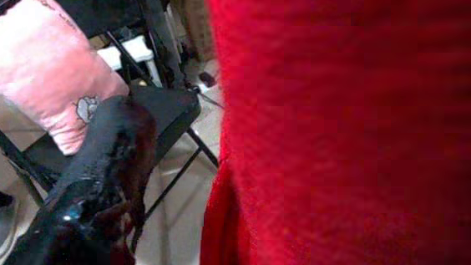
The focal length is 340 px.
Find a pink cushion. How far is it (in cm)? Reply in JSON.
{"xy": [28, 63], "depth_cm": 75.4}
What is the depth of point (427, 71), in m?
0.060
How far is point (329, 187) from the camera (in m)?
0.071
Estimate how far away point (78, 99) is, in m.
0.806
